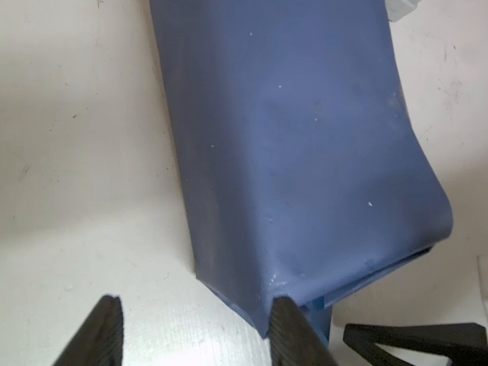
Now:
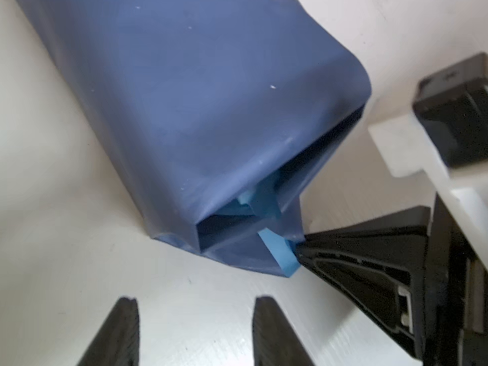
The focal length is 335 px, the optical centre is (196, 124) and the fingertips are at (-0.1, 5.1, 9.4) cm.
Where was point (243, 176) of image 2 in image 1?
[324, 283]
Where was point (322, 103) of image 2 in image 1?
[408, 234]
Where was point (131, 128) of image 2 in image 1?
[237, 197]
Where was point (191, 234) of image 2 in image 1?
[262, 320]
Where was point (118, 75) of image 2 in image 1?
[241, 144]
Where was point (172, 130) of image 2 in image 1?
[278, 218]
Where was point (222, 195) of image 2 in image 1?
[302, 296]
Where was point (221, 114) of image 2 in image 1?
[320, 211]
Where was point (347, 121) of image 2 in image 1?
[417, 253]
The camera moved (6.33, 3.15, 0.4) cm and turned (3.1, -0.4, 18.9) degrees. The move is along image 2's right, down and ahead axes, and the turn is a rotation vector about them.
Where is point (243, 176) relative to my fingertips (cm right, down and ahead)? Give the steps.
In image 1: (324, 283)
Lens distortion: small
Without the rotation = (324, 283) rotated by (-3.1, 0.4, -18.9) degrees = (379, 254)
Disparity in x = 379 - 243 = 136 px
Pixels from centre = 379 - 196 = 183 px
Depth = (focal length × move right - pixels from centre × move ahead) / disparity = (335 × 6.33 - 183 × 0.4) / 136 = (2120.55 - 73.2) / 136 = 2047.35 / 136 = 15.1 cm
Right of the camera = (x - centre x) × depth / focal length = (243 - 196) × 15.1 / 335 = 2.1 cm
Down from the camera = (y - centre y) × depth / focal length = (176 - 124) × 15.1 / 335 = 2.3 cm
Offset = (right, down, depth) - fingertips = (2.1, 2.3, 15.1) - (-0.1, 5.1, 9.4) = (2.2, -2.8, 5.7) cm
If I closed now, would that point be between the fingertips? no
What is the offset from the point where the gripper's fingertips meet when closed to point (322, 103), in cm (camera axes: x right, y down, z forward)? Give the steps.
In image 1: (408, 234)
Lens distortion: small
Without the rotation = (408, 234) rotated by (-3.1, 0.4, -18.9) degrees = (442, 178)
Disparity in x = 442 - 322 = 120 px
Pixels from centre = 442 - 196 = 246 px
Depth = (focal length × move right - pixels from centre × move ahead) / disparity = (335 × 6.33 - 246 × 0.4) / 120 = (2120.55 - 98.4) / 120 = 2022.15 / 120 = 16.9 cm
Right of the camera = (x - centre x) × depth / focal length = (322 - 196) × 16.9 / 335 = 6.4 cm
Down from the camera = (y - centre y) × depth / focal length = (103 - 124) × 16.9 / 335 = -1.1 cm
Offset = (right, down, depth) - fingertips = (6.4, -1.1, 16.9) - (-0.1, 5.1, 9.4) = (6.5, -6.2, 7.5) cm
If I closed now, would that point be between the fingertips? no
